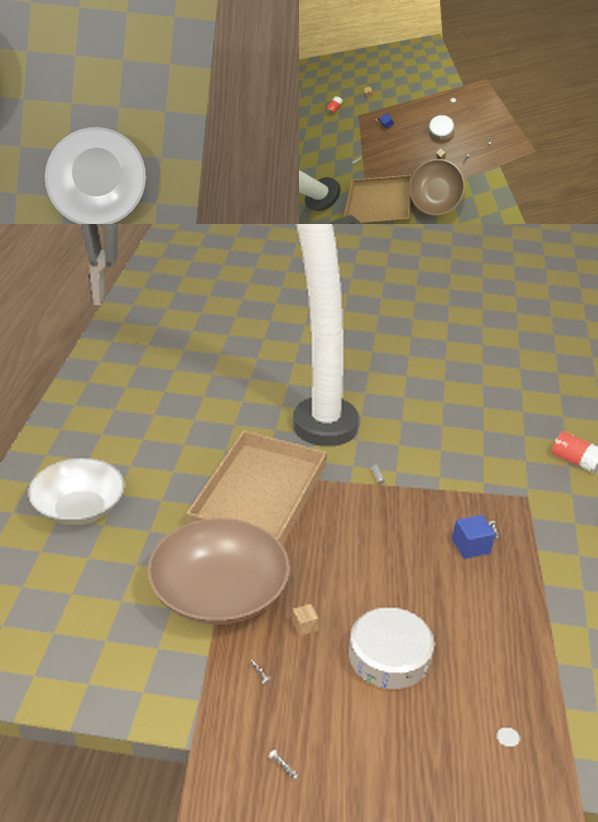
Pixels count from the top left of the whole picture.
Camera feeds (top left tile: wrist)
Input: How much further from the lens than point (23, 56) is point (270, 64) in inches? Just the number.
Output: 30.9
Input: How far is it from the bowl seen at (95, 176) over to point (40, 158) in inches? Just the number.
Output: 2.7
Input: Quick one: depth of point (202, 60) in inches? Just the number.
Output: 17.1
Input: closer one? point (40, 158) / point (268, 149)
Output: point (40, 158)
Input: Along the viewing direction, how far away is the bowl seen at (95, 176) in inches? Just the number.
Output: 16.4
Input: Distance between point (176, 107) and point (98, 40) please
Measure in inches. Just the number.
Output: 4.8
